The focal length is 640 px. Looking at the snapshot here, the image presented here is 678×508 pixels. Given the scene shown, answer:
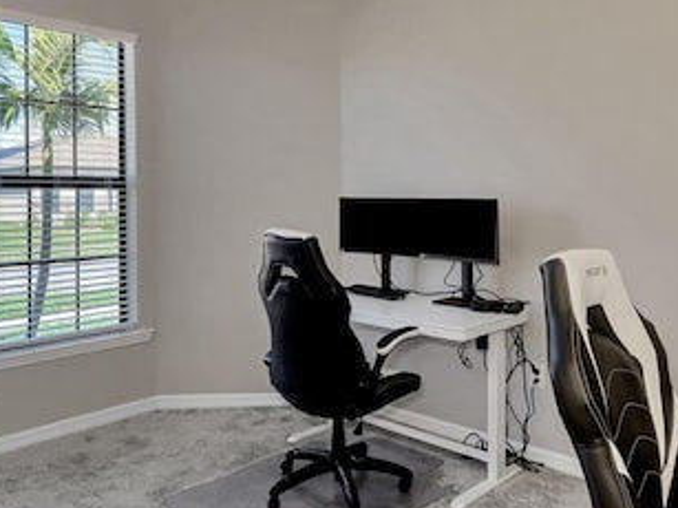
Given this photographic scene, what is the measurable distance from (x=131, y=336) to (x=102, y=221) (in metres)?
0.70

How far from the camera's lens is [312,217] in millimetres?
4020

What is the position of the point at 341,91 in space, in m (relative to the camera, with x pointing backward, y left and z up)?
(-3.92, -0.02, 1.02)

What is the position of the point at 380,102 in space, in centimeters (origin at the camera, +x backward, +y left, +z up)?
(-373, -25, 91)

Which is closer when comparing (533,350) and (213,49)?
(533,350)

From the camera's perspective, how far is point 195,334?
13.4 ft

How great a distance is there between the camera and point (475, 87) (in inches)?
129

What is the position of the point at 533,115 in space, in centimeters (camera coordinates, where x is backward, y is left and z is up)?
(-306, -96, 69)

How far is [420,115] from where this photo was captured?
3.54 m

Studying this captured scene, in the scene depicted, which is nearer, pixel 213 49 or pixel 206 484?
pixel 206 484

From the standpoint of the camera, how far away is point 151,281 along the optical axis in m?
4.01

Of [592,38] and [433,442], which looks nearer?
[592,38]

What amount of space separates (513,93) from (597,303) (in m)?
1.80

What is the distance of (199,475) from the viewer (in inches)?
124

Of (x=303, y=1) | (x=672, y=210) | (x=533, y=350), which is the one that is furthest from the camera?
(x=303, y=1)

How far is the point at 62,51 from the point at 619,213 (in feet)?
10.0

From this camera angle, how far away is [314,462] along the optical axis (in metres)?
3.00

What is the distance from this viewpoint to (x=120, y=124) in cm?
387

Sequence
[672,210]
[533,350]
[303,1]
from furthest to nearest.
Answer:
[303,1] → [533,350] → [672,210]

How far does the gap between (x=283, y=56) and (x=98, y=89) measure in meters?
1.10

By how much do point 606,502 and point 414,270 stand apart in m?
2.35

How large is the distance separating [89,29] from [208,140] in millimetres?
902

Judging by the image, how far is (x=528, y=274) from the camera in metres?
3.18
